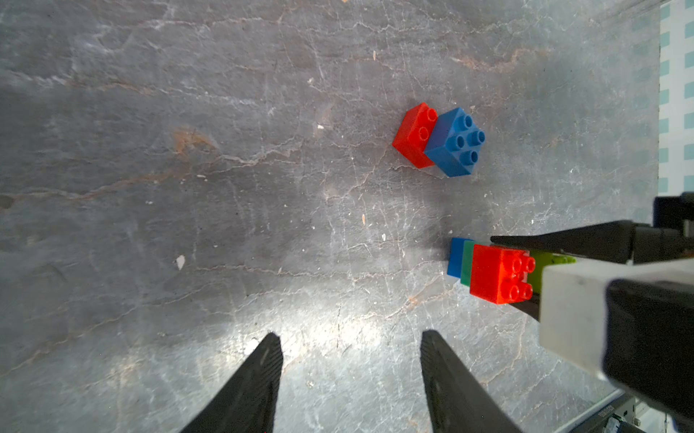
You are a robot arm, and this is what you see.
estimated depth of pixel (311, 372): 6 in
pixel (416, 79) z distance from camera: 8 in
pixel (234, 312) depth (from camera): 5 in
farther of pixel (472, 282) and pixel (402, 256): pixel (402, 256)
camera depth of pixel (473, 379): 3 in
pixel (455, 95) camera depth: 9 in
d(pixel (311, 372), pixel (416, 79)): 9 in
